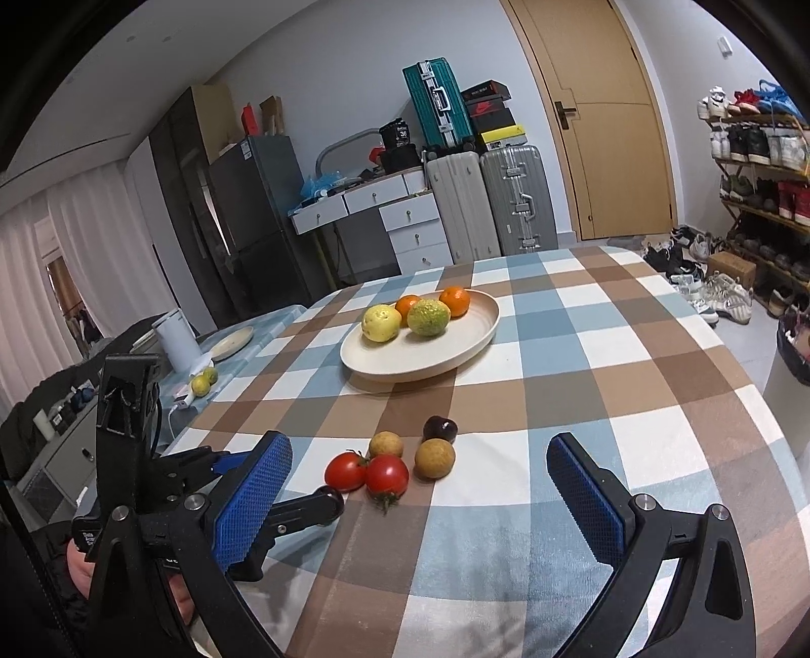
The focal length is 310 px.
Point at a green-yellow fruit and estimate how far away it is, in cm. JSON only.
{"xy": [429, 316], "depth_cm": 35.7}
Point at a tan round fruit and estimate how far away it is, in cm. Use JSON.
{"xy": [434, 460], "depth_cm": 19.8}
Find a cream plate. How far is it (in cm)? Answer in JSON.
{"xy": [411, 357], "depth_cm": 35.6}
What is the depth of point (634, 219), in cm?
180.8
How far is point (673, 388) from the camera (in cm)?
19.3
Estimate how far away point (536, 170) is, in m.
1.411
